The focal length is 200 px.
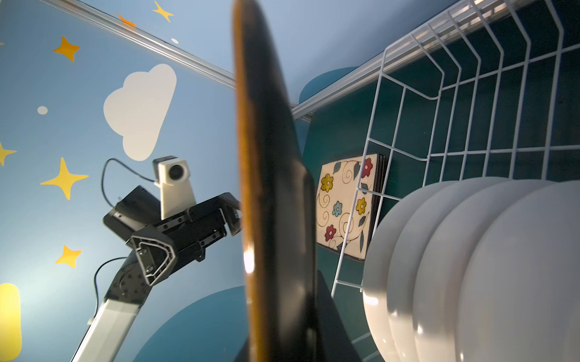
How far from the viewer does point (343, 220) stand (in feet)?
1.579

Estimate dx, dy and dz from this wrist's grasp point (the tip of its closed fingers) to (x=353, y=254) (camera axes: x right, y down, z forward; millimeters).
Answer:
(129, 113, 324)

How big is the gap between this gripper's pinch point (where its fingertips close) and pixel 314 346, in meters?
0.038

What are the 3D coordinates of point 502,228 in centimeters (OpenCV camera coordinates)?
(13.4, 3.6, 12.9)

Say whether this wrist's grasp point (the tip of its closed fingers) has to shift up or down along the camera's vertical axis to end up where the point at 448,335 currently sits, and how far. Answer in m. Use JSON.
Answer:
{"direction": "down", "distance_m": 0.050}

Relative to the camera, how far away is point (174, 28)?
57.8 cm

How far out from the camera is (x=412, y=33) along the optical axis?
317mm

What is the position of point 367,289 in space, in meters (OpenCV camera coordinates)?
(0.070, 0.103, 0.186)

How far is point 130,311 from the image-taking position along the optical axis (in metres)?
0.338

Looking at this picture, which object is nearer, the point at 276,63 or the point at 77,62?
the point at 276,63

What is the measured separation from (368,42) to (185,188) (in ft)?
1.468

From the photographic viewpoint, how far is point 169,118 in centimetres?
69.1

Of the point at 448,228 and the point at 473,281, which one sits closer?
the point at 473,281

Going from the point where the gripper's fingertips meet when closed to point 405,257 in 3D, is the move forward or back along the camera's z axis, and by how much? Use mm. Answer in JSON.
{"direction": "forward", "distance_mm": 69}

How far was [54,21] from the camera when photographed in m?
0.565

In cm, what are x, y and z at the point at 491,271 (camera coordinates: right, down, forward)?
(12.2, 5.9, 12.4)

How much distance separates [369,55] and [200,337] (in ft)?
3.277

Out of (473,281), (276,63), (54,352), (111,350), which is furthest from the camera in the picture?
(54,352)

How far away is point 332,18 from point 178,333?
990mm

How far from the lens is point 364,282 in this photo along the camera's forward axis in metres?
0.189

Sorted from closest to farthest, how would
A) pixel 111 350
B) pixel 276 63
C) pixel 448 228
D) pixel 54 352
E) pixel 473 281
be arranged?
pixel 276 63, pixel 473 281, pixel 448 228, pixel 111 350, pixel 54 352

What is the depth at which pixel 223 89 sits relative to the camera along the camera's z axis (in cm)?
76.4

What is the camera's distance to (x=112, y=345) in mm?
337

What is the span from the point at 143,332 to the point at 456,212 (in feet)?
3.031

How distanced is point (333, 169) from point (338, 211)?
0.118 metres

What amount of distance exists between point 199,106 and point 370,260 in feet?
2.406

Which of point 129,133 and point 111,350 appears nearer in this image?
point 111,350
